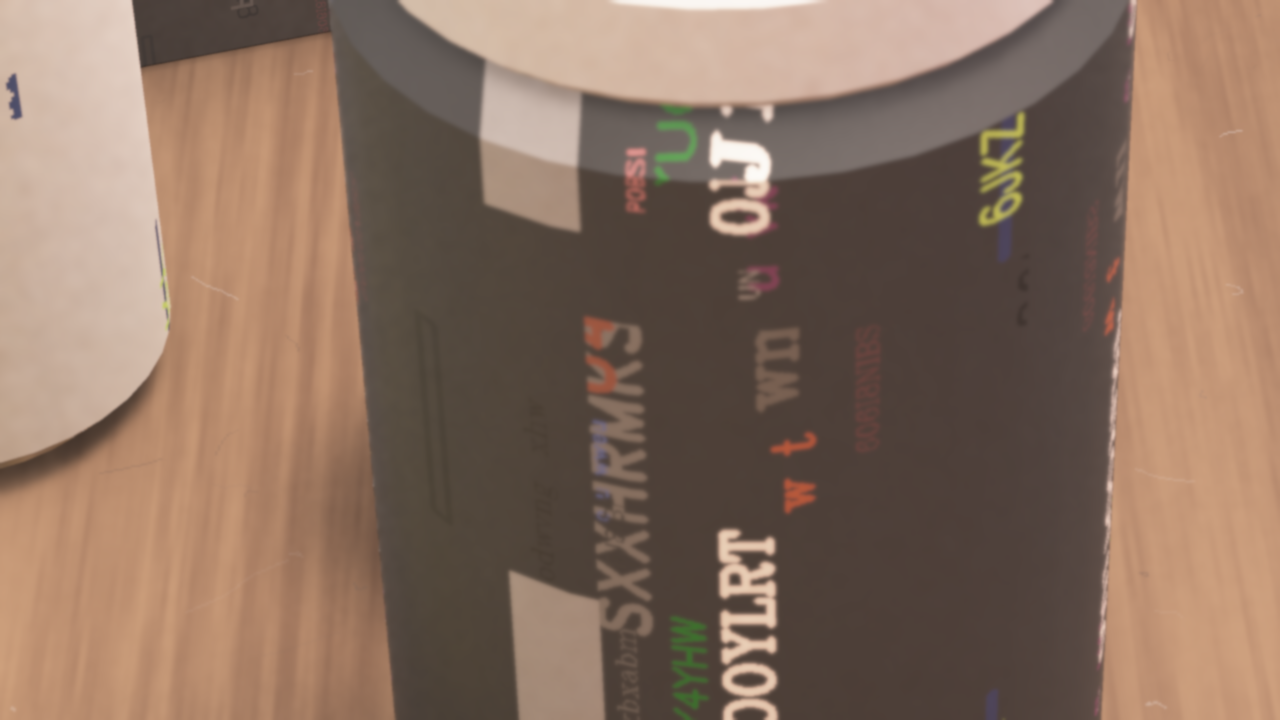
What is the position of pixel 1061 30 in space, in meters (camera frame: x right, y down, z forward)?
(0.043, -0.033, 0.429)

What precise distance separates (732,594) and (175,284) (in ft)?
0.639

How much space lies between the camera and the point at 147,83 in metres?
0.665

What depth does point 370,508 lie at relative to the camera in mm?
583

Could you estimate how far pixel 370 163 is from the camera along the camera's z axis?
0.443m

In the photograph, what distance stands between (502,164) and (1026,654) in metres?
0.092

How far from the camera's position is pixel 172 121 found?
2.154 ft

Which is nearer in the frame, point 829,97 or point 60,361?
point 829,97

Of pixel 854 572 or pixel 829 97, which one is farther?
pixel 854 572

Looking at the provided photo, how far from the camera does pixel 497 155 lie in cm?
42.3

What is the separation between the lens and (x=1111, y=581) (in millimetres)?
567

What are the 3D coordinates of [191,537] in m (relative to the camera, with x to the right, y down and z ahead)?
(-0.061, 0.024, 0.580)

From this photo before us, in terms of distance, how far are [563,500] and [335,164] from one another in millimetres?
208

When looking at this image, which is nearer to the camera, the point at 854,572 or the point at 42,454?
the point at 854,572

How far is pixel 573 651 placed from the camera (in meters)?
0.460

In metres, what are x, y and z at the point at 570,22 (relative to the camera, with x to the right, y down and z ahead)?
(-0.007, -0.033, 0.412)

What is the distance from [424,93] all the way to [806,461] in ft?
0.180

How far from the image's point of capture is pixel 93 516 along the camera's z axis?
1.915ft

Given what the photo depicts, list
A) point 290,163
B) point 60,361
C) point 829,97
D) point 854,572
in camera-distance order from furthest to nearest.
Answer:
point 290,163 > point 60,361 > point 854,572 > point 829,97

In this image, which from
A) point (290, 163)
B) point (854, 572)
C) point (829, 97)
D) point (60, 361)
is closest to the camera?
point (829, 97)

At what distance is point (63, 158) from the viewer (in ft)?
1.846

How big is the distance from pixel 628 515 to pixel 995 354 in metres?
0.042

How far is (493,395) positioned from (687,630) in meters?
0.034
